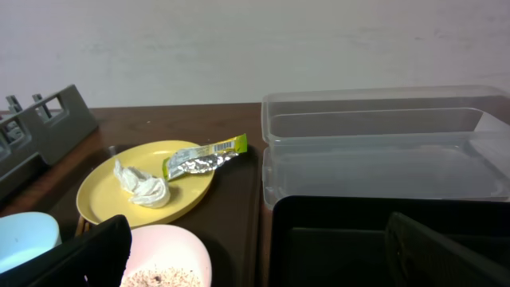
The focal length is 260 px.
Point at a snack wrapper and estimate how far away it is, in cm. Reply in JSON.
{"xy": [199, 159], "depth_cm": 36.6}
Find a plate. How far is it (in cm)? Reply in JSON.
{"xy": [101, 198], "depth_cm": 34.8}
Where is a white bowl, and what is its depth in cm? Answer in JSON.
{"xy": [29, 228], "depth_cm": 27.5}
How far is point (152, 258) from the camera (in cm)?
25.6
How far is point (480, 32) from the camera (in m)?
0.50
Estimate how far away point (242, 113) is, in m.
0.57
